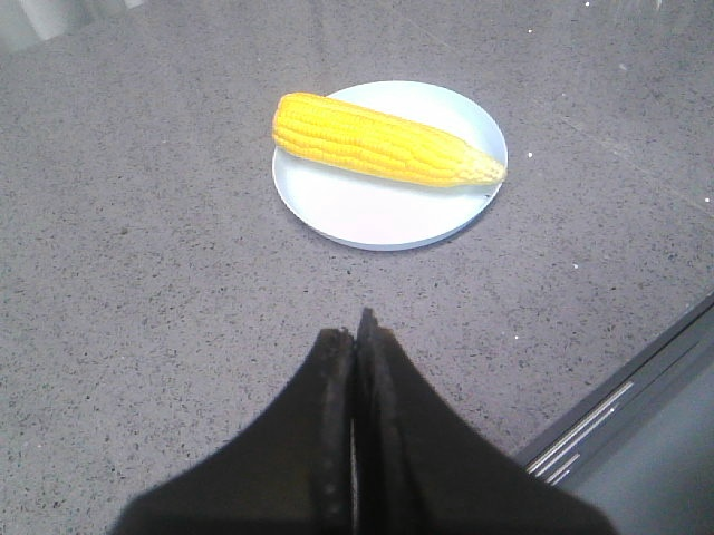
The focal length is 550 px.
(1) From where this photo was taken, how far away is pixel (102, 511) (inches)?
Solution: 11.9 inches.
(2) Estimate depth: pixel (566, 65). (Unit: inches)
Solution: 20.1 inches.
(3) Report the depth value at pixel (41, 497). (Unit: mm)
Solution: 309 millimeters.
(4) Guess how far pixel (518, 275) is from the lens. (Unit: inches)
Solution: 14.6 inches.
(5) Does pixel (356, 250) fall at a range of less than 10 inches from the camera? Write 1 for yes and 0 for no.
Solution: 0
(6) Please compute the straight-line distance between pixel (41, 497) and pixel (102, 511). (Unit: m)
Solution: 0.038 meters.
